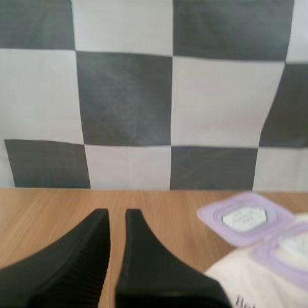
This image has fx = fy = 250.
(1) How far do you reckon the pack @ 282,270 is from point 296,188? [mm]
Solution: about 307 mm
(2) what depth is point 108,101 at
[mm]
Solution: about 411 mm
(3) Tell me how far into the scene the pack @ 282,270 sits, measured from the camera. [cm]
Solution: about 21.2 cm
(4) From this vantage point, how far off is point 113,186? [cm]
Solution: about 47.8 cm
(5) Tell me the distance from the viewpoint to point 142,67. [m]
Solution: about 0.388 m
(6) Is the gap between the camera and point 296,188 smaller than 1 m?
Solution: yes
